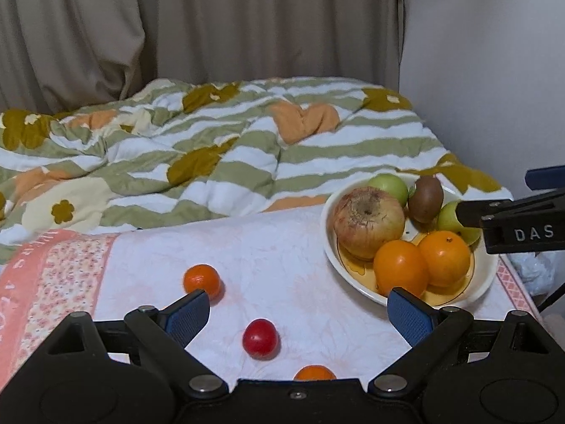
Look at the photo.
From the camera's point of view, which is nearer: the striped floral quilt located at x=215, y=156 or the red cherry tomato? The red cherry tomato
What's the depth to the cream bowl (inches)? ~10.5 inches
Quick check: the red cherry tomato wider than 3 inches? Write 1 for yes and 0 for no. 0
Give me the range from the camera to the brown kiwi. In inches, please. ~13.0 inches
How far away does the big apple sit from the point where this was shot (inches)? ~11.4 inches
